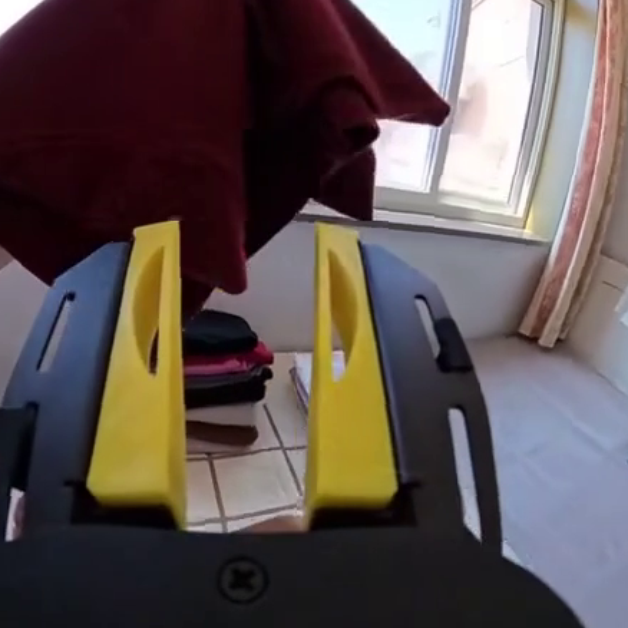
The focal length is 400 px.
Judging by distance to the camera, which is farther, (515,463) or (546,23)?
(546,23)

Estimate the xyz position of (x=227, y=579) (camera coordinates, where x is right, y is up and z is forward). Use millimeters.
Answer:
(-11, -37, 48)

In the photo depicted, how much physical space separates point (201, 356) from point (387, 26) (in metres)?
1.35

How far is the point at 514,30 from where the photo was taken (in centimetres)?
150.2

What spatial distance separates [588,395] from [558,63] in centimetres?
158.9

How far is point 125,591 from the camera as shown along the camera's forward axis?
0.140 ft

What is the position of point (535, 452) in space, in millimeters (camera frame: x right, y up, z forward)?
(724, -449, 1174)

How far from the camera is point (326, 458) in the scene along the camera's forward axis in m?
0.07

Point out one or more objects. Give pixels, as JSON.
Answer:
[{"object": "bed", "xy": [595, 511]}]

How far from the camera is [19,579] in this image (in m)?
0.04

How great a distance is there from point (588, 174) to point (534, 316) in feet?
2.35

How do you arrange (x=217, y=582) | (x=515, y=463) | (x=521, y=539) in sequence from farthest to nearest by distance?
1. (x=515, y=463)
2. (x=521, y=539)
3. (x=217, y=582)

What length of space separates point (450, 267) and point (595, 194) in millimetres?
798

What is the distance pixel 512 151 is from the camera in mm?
1798

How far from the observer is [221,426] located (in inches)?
35.99

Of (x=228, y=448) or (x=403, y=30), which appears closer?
(x=228, y=448)

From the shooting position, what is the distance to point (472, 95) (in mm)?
1562

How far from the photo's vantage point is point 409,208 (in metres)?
1.61
